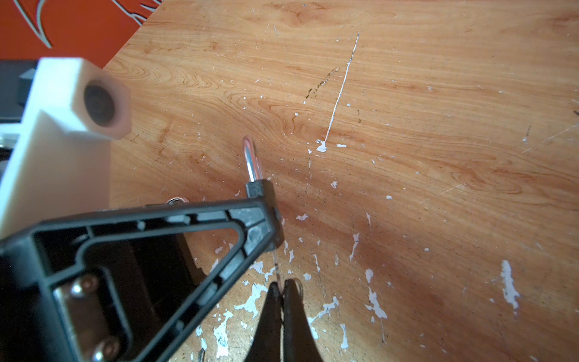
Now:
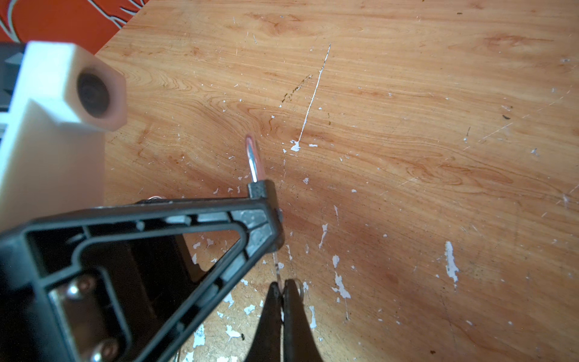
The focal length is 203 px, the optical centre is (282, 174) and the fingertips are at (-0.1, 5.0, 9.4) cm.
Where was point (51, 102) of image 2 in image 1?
[60, 113]
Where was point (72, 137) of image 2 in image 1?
[80, 145]
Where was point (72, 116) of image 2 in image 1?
[79, 125]
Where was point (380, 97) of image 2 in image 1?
[418, 91]
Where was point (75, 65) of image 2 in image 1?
[82, 78]
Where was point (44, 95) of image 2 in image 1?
[54, 106]
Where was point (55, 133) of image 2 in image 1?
[64, 142]
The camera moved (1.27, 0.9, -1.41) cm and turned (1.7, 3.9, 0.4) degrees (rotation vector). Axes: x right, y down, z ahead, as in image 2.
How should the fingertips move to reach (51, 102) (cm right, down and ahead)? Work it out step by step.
Match in image 1: (60, 113)
Lens distortion: small, but non-square pixels can throw off triangulation
Depth ≈ 8.5 cm
Right of the camera ≈ -9.7 cm
Down from the camera ≈ -2.8 cm
Offset = (right, down, depth) - fingertips = (-9.7, -2.8, 8.5) - (-0.1, 5.0, 9.4) = (-9.6, -7.8, -0.9) cm
Would the fingertips close on that exact spot? no
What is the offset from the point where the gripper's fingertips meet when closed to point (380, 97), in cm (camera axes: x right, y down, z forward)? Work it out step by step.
Match in image 1: (418, 91)
Lens distortion: small
Corrected for the turn = (418, 91) rotated by (-1.7, -3.9, -0.4) degrees = (397, 100)
Parallax in x = 397 - 380 = 17 px
Pixels from centre = 397 - 282 = 115 px
Depth = (focal length × move right - pixels from centre × move ahead) / parallax = (203 × 1.27 - 115 × (-1.41)) / 17 = (257.81 - (-162.15)) / 17 = 419.96 / 17 = 24.7 cm
Right of the camera ≈ 12.0 cm
Down from the camera ≈ -8.8 cm
Offset = (right, down, depth) - fingertips = (12.0, -8.8, 24.7) - (-0.1, 5.0, 9.4) = (12.1, -13.8, 15.3) cm
Would the fingertips close on that exact spot? no
